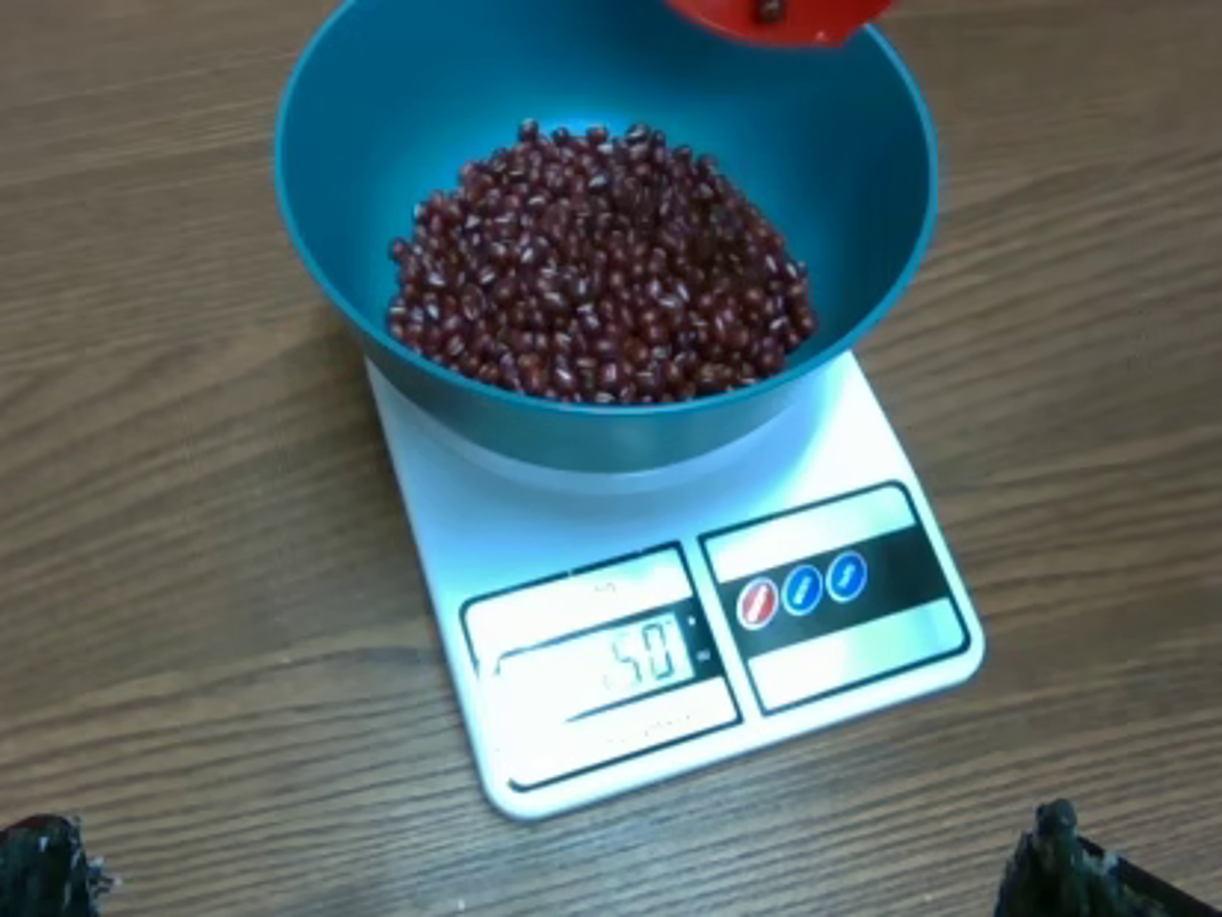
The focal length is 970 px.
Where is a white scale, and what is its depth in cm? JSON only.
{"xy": [693, 607], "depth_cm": 27.8}
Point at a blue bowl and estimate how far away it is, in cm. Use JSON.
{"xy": [424, 75], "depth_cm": 28.7}
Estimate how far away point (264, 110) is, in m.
0.39
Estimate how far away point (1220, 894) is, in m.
0.27
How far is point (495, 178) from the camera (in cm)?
30.4
